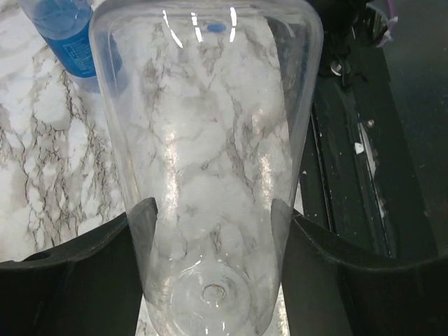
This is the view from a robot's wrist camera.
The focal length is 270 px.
I need to know if the surface at [389, 11] is closer than 60 centimetres to the camera. True or false?
Answer: True.
I need to know if the surface at [377, 22] is closer than 30 centimetres to the camera. True or false?
Answer: False.
I need to know if the surface at [359, 100] is closer than 30 centimetres to the camera. True or false?
Answer: False.
I need to know if the surface at [371, 56] is closer than 100 centimetres to the camera. True or false?
Answer: True.
I need to know if the surface at [405, 246] is closer than 10 centimetres to the camera. True or false?
Answer: False.
I need to know if the surface at [36, 36] is closer than 20 centimetres to the camera. True or false?
Answer: False.
Please compute the straight-line distance between the surface at [359, 100] and the surface at [405, 246]. Reply in plain English.
Answer: Estimated: 21.0 centimetres.
Give the 3D distance separating the surface at [36, 36] and the surface at [10, 120]. Reply in plain English.
Answer: Straight line: 14.5 centimetres.
